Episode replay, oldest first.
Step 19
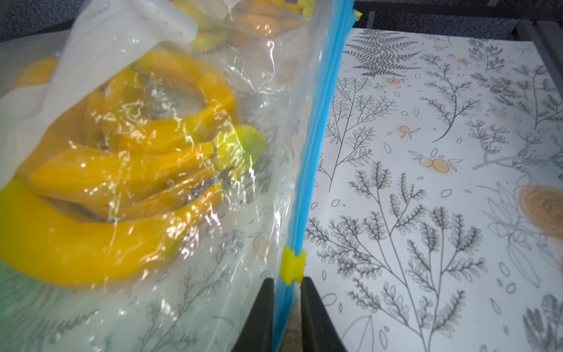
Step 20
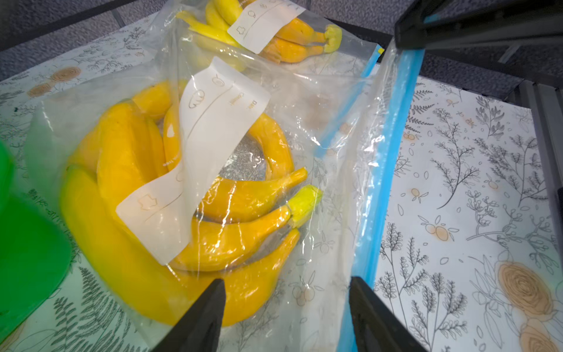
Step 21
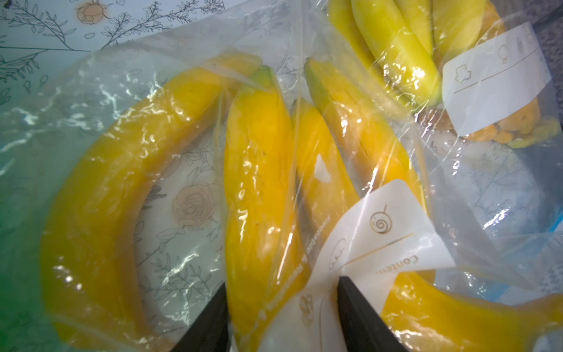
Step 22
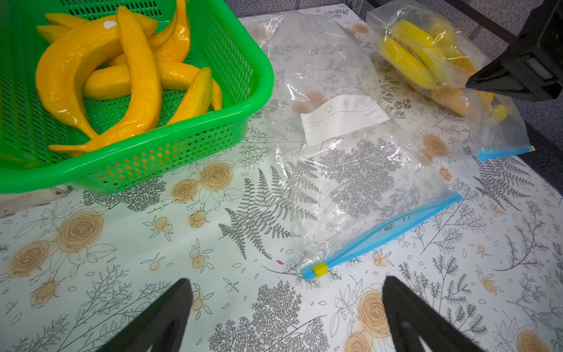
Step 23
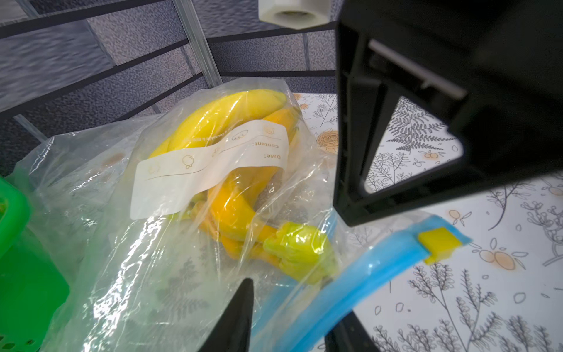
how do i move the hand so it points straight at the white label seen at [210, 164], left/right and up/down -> 0.060 m left / 0.023 m up
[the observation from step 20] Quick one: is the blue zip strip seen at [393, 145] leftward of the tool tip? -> nope
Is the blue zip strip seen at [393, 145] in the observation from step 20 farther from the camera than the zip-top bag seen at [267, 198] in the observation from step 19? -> nope
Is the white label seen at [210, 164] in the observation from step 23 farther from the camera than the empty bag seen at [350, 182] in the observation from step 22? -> nope
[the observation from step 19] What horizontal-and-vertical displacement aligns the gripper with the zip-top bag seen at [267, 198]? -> 0.012 m left / 0.008 m up
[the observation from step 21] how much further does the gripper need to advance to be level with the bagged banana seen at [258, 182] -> 0.015 m
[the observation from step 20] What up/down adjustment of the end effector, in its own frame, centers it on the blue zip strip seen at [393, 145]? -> 0.051 m up
